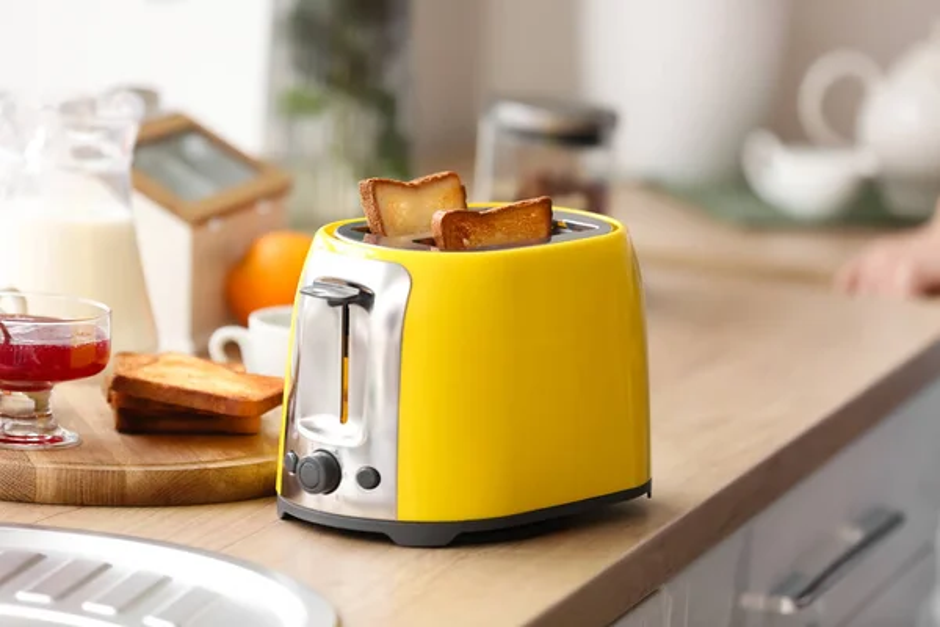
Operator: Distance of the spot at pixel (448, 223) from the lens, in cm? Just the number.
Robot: 168.8
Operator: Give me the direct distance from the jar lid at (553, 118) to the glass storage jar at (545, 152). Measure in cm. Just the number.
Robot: 3.3
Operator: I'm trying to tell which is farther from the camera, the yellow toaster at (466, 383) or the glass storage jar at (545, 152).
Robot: glass storage jar
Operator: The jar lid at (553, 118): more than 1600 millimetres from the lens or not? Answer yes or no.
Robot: Yes.
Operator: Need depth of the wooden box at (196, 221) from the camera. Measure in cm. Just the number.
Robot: 205.9
